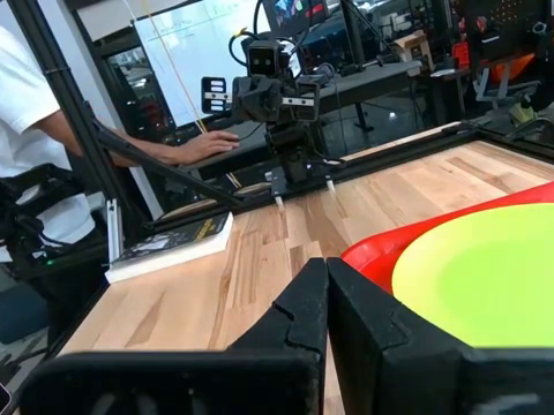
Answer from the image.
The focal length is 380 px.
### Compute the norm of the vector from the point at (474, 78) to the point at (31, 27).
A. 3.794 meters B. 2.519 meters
B. 2.519 meters

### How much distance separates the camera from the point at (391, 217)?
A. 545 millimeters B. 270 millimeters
A. 545 millimeters

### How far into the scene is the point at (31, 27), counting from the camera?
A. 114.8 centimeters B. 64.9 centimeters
B. 64.9 centimeters

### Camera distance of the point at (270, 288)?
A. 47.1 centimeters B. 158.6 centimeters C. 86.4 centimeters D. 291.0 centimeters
A. 47.1 centimeters

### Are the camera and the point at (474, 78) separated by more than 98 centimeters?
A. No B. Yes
B. Yes

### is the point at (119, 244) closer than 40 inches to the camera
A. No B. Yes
B. Yes

